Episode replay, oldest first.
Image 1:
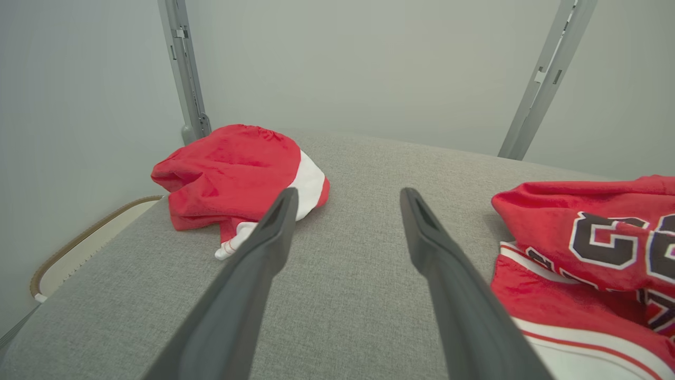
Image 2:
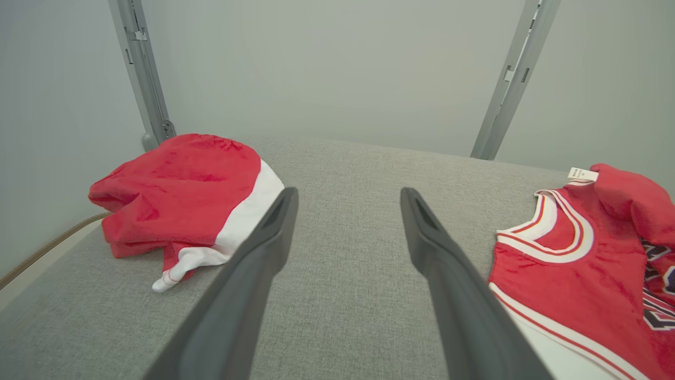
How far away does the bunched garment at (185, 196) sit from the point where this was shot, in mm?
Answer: approximately 247 millimetres
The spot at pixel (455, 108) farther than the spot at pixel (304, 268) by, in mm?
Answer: approximately 467 millimetres
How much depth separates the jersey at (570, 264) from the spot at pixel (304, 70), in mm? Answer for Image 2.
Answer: approximately 455 millimetres
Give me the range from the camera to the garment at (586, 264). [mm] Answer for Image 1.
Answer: approximately 196 millimetres
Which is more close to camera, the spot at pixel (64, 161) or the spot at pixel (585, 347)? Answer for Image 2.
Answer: the spot at pixel (585, 347)
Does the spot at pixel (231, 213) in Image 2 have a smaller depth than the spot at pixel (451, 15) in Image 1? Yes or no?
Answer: yes
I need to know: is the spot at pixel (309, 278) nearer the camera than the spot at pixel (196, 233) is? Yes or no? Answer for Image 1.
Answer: yes
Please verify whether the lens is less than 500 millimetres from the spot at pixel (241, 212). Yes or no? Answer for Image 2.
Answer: yes
